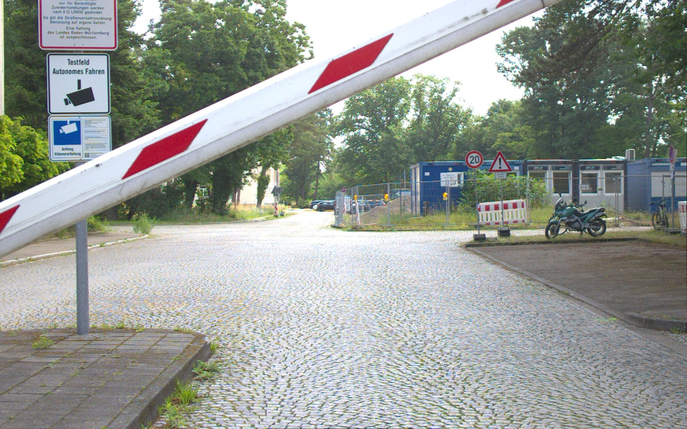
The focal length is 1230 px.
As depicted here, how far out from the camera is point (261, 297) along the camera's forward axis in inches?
738

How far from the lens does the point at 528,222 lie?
1956 inches

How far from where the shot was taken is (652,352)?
13.2 meters

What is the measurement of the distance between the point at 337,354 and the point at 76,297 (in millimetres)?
7728

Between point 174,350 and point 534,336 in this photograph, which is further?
point 534,336

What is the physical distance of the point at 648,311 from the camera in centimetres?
1742

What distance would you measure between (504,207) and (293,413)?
1655 inches

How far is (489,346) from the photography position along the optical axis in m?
13.3

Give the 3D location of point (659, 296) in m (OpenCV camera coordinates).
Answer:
(5.10, 1.37, 19.64)

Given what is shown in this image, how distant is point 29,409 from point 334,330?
258 inches

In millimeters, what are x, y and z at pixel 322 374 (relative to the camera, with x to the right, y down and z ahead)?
(-161, 1441, 10844)

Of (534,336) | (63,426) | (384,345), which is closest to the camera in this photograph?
(63,426)

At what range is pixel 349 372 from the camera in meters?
11.0

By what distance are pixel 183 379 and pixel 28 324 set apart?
18.8ft

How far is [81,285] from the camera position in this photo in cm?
2131

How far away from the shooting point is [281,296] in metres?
18.8

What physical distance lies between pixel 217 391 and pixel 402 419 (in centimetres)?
176

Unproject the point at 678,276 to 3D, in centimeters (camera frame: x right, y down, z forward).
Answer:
(644, 127, 2339)

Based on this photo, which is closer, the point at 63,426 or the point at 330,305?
the point at 63,426

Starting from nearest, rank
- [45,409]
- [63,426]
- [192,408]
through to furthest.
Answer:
[63,426] < [45,409] < [192,408]

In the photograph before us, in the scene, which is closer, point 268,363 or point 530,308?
point 268,363

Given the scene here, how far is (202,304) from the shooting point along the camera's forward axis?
1734 cm

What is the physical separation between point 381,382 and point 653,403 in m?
2.26
